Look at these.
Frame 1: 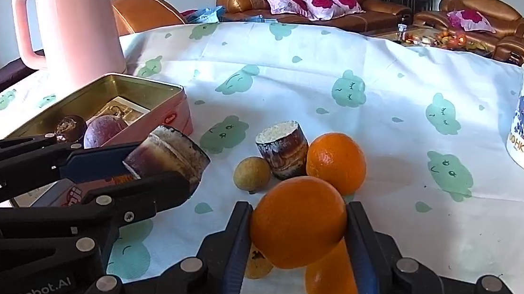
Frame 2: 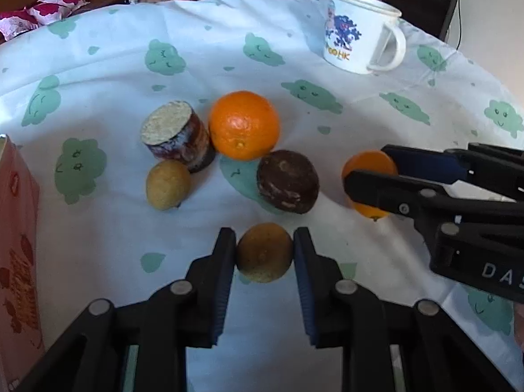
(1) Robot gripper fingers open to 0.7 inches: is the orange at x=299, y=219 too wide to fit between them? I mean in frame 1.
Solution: yep
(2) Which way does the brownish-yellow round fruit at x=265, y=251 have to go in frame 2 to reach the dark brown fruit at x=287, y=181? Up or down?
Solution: up
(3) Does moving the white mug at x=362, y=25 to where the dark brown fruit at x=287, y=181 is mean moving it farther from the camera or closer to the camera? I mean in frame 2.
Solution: closer
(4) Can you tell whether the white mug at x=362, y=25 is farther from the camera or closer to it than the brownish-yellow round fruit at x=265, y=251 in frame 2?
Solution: farther
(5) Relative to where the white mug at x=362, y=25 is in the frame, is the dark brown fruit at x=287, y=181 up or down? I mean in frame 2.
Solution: down
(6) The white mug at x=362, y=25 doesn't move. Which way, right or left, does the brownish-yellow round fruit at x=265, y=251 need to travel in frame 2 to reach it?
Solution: right
